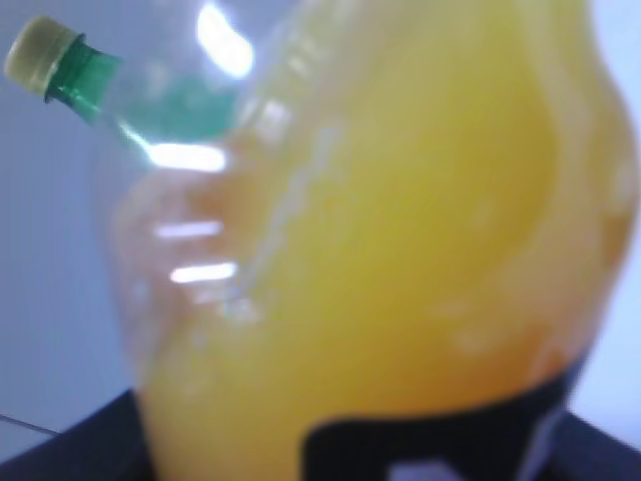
Could you work out the distance between the spot at x=548, y=452 and the spot at x=9, y=153 (cm)? A rough figure will do. Return JSON.
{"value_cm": 37}

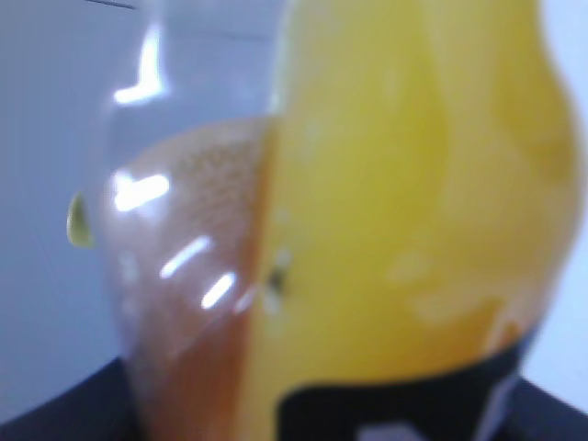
Could you work out the distance between the spot at x=129, y=424 and the spot at x=553, y=348 (cm)? A rough figure will do. Return JSON.
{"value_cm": 21}

